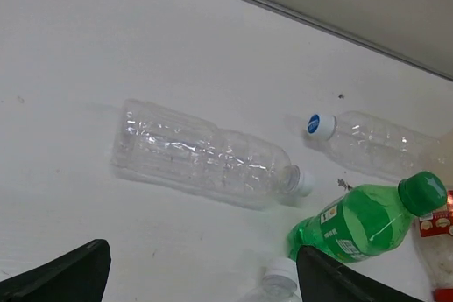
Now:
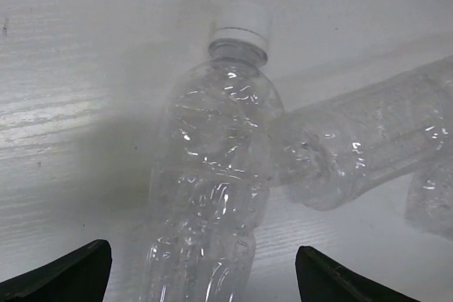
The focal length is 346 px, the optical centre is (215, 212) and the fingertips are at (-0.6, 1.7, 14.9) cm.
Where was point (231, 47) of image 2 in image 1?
[276, 279]
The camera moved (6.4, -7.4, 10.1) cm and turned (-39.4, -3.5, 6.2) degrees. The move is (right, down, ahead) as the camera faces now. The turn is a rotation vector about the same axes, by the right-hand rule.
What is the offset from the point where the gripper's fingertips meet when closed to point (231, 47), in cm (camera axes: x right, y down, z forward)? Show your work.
In image 1: (276, 279)
Lens distortion: small
Corrected for the turn = (276, 279) rotated by (39.4, 3.5, -6.2) degrees = (301, 14)
Disparity in x = 301 - 231 = 70 px
Pixels from centre = 301 - 215 = 86 px
Depth = (focal length × move right - pixels from centre × move ahead) / disparity = (346 × 6.4 - 86 × 10.1) / 70 = (2214.4 - 868.6) / 70 = 1345.8 / 70 = 19.2 cm
Right of the camera = (x - centre x) × depth / focal length = (231 - 215) × 19.2 / 346 = 0.9 cm
Down from the camera = (y - centre y) × depth / focal length = (47 - 212) × 19.2 / 346 = -9.2 cm
From the fingertips = (right, down, depth) - fingertips = (0.9, -9.2, 19.2) - (-0.6, 1.7, 14.9) = (1.5, -10.9, 4.3) cm
Is that point where the fingertips would close? no
